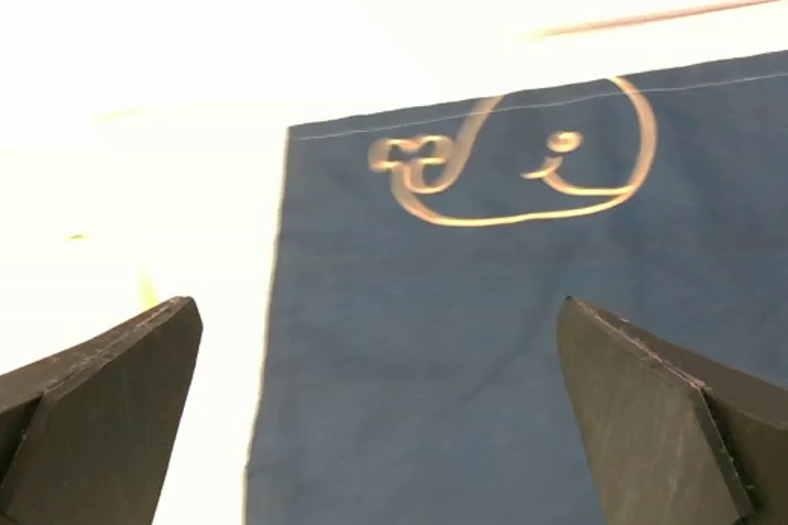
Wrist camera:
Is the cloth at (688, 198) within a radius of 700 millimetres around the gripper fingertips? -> Yes
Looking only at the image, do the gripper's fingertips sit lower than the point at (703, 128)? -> Yes
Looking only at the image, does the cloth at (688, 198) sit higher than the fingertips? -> Yes
